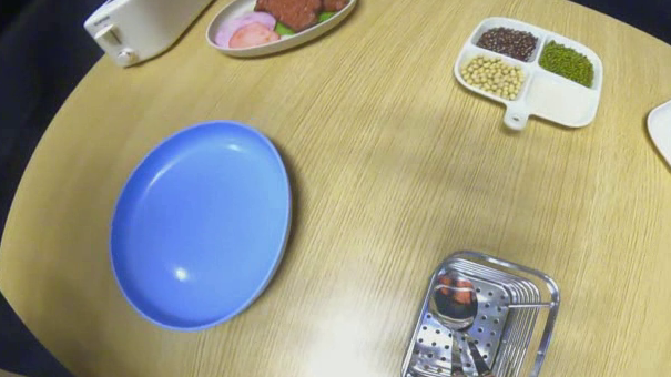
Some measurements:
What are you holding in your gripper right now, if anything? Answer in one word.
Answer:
Nothing
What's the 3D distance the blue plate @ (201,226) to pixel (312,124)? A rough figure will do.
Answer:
150 mm
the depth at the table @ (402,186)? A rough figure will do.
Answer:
313 mm
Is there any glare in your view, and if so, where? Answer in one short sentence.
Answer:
Yes, there is a bright glare on the table near the bottom centre of the view.
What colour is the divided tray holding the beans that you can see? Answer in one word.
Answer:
White
